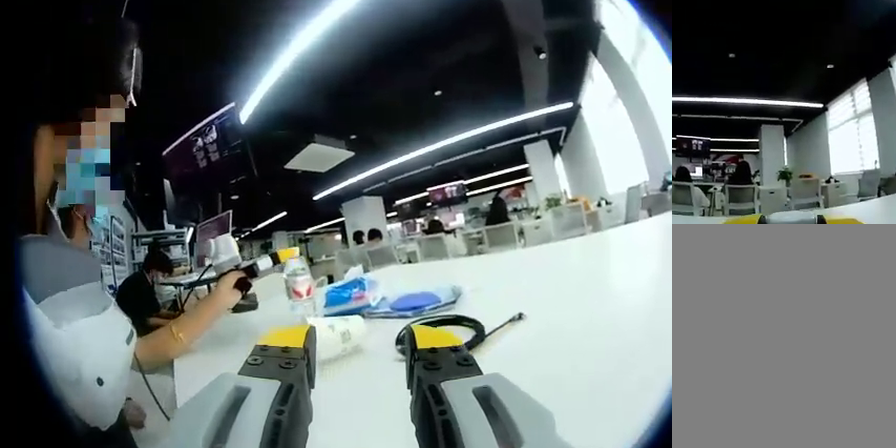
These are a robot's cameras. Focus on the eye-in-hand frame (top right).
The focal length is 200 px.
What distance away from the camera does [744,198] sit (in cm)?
253.7

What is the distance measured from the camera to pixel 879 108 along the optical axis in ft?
11.676

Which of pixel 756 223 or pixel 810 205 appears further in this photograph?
pixel 810 205

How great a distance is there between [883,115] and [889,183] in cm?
150.6

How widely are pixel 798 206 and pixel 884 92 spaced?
264.8 centimetres

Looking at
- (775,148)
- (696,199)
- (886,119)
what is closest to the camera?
(696,199)

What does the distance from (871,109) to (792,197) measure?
2398 millimetres

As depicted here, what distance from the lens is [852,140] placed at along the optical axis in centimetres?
430.8

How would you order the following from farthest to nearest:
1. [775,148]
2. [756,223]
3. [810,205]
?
[775,148] → [810,205] → [756,223]

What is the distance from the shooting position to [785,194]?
2847 mm

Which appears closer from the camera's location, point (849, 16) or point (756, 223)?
point (756, 223)

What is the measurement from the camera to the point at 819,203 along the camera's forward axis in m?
2.738

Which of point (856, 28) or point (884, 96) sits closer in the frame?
point (856, 28)

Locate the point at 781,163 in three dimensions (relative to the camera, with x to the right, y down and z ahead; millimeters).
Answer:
(-76, 1487, 5450)

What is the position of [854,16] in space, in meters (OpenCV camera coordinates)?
(1.100, -1.568, 2.715)

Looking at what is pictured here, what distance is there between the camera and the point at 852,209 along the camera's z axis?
862 mm

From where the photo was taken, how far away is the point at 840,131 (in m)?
4.828

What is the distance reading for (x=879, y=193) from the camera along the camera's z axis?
2.385 m

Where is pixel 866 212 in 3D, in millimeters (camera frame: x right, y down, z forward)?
(372, 459, 746)

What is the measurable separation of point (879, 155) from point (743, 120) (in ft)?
13.170

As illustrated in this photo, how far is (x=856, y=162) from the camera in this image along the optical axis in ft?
13.208

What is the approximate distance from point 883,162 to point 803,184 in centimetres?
162.1

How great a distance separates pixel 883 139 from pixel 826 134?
2.305m
